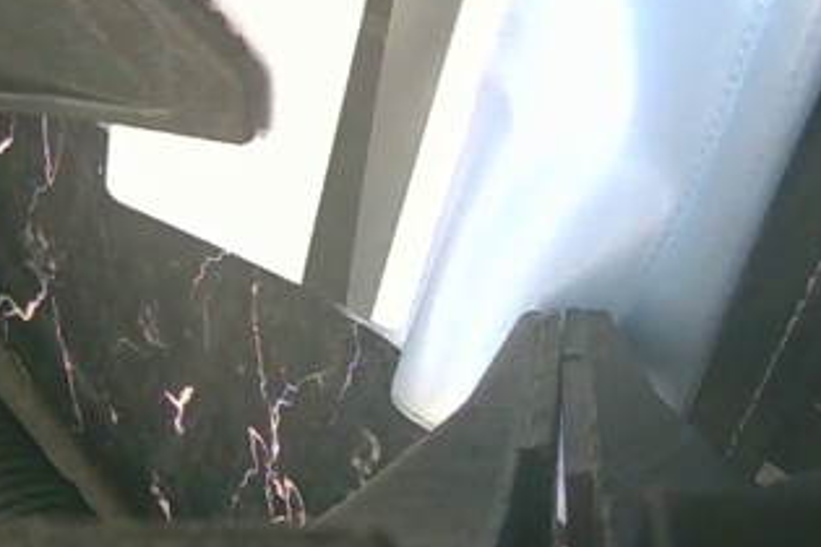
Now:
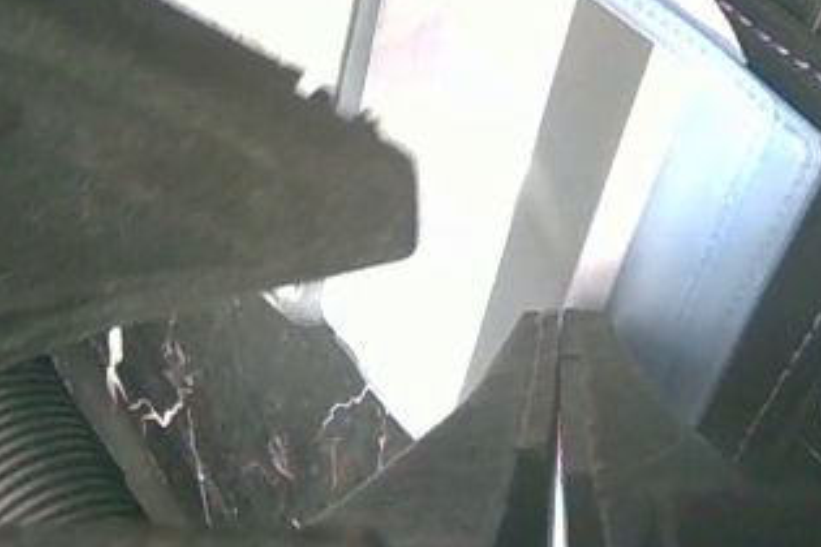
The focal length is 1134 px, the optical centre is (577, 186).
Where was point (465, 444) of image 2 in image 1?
on the gripper
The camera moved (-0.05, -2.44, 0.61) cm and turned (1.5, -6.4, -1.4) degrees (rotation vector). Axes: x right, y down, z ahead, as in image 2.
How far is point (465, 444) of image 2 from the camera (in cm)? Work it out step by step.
In image 1: it moves with the camera, so can't triangulate
Estimated depth ≈ 9.5 cm
